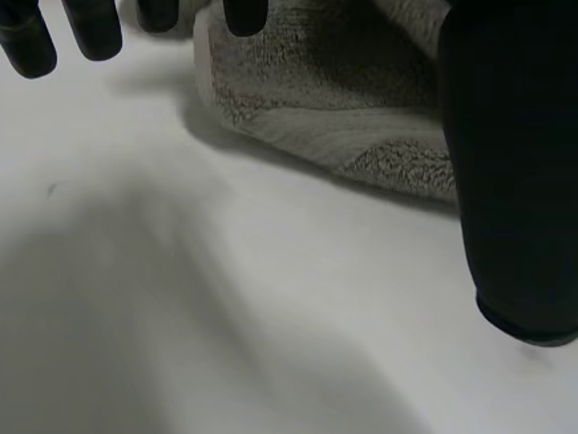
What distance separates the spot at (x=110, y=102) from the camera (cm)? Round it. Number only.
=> 36
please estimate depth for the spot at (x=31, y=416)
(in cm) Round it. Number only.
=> 18
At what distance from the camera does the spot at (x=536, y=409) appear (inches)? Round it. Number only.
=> 8
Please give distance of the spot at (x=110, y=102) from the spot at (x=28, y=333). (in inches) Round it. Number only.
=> 8
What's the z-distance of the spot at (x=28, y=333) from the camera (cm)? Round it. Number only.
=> 21
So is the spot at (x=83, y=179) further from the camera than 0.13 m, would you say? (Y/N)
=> Y
